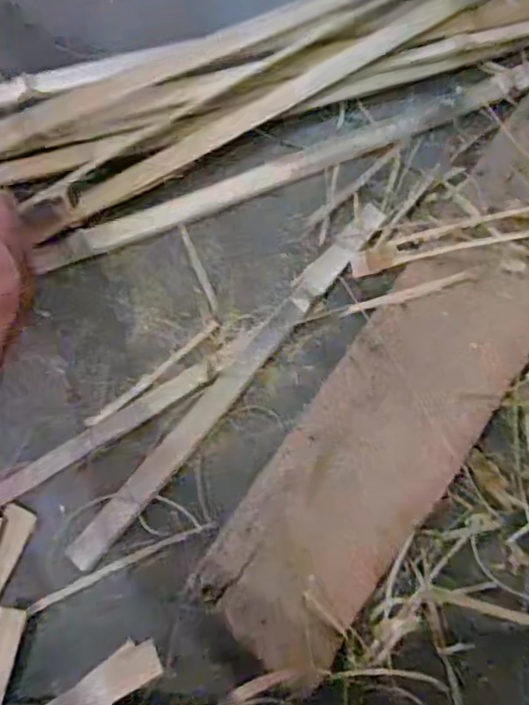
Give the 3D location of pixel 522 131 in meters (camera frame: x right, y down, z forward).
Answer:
(0.227, -0.195, 0.523)

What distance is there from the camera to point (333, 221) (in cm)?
55.3

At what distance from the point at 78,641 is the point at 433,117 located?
0.551 metres

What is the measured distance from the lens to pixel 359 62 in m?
0.564

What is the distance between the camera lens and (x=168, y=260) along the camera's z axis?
1.804 ft

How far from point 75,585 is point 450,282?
15.34 inches

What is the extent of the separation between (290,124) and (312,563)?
386mm

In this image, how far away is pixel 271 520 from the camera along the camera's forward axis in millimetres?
478

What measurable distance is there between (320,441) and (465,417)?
0.117 m

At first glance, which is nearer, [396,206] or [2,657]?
[2,657]

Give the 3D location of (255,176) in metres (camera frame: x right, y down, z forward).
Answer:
(-0.008, -0.170, 0.566)

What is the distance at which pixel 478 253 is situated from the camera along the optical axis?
508mm

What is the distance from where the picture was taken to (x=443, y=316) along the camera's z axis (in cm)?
50.2

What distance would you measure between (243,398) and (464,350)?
0.188 m

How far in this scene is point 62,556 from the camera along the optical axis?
1.682ft

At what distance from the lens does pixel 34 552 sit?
1.675ft

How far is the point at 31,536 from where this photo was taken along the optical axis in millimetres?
512

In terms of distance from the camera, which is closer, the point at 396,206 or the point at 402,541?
the point at 402,541

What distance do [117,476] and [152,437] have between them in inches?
1.69

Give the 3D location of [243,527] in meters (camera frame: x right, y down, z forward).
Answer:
(-0.016, 0.129, 0.478)
